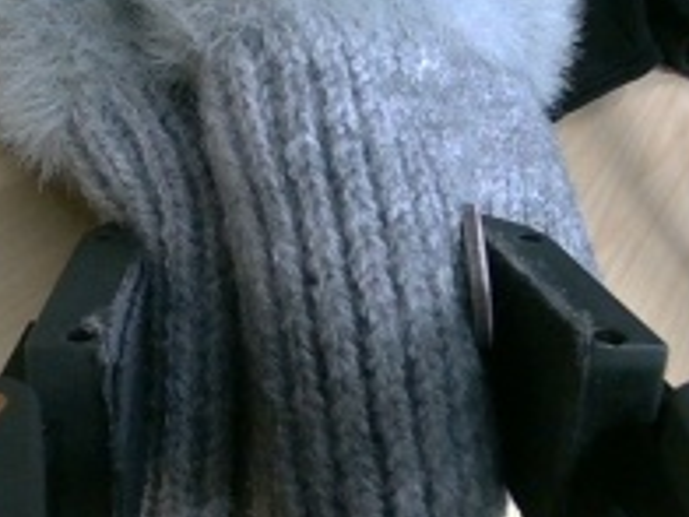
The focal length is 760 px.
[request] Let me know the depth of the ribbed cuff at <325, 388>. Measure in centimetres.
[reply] Looks like 8.1 centimetres.
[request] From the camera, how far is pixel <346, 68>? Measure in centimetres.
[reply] Roughly 8.7 centimetres from the viewpoint.
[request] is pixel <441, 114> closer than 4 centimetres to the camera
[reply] no
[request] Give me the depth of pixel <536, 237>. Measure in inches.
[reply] Around 3.6 inches.
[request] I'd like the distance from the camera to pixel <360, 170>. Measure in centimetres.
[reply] Depth: 8.4 centimetres.
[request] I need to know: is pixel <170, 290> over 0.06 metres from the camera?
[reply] yes
